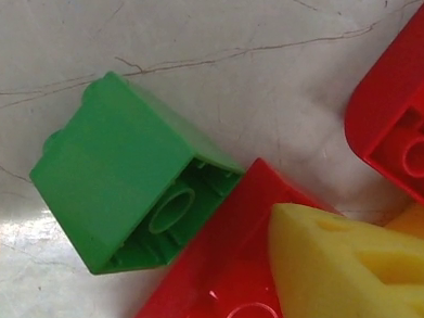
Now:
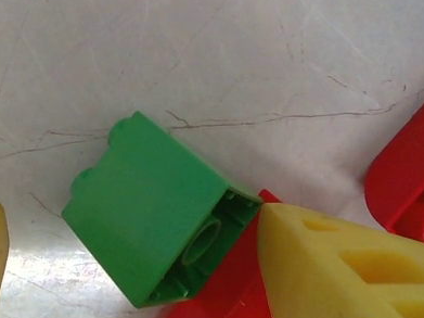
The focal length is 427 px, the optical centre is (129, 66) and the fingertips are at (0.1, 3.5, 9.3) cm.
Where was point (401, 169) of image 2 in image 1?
[382, 94]
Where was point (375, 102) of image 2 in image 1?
[353, 23]
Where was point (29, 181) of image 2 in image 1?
out of view
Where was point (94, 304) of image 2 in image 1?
[69, 260]
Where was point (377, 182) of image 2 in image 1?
[357, 111]
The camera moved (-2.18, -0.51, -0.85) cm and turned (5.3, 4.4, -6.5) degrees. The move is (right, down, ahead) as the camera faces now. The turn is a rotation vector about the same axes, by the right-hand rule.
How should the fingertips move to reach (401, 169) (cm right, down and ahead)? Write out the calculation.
Same point in image 1: (382, 94)
Lens distortion: small
Without the rotation = (382, 94) rotated by (-5.3, -4.4, 6.5) degrees = (336, 158)
Shift in x = 336 − 401 = -65 px
Pixels from centre = 336 − 129 = 207 px
Depth = (focal length × move right − pixels from centre × move ahead) ÷ shift = (427 × (-2.18) − 207 × (-0.85)) ÷ (-65) = (-930.86 − (-175.95)) ÷ (-65) = -754.91 ÷ (-65) = 11.6 cm
Right of the camera = (x − centre x) × depth ÷ focal length = (401 − 129) × 11.6 ÷ 427 = 7.4 cm
Down from the camera = (y − centre y) × depth ÷ focal length = (169 − 66) × 11.6 ÷ 427 = 2.8 cm
Offset = (right, down, depth) − fingertips = (7.4, 2.8, 11.6) − (0.1, 3.5, 9.3) = (7.3, -0.7, 2.3) cm
Is that point where the fingertips would close? no
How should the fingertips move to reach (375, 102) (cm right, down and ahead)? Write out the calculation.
Same point in image 1: (353, 23)
Lens distortion: small
Without the rotation = (353, 23) rotated by (-5.3, -4.4, 6.5) degrees = (313, 86)
Shift in x = 313 − 375 = -62 px
Pixels from centre = 313 − 129 = 184 px
Depth = (focal length × move right − pixels from centre × move ahead) ÷ shift = (427 × (-2.18) − 184 × (-0.85)) ÷ (-62) = (-930.86 − (-156.4)) ÷ (-62) = -774.46 ÷ (-62) = 12.5 cm
Right of the camera = (x − centre x) × depth ÷ focal length = (375 − 129) × 12.5 ÷ 427 = 7.2 cm
Down from the camera = (y − centre y) × depth ÷ focal length = (102 − 66) × 12.5 ÷ 427 = 1.1 cm
Offset = (right, down, depth) − fingertips = (7.2, 1.1, 12.5) − (0.1, 3.5, 9.3) = (7.1, -2.4, 3.2) cm
Is that point where the fingertips would close? no
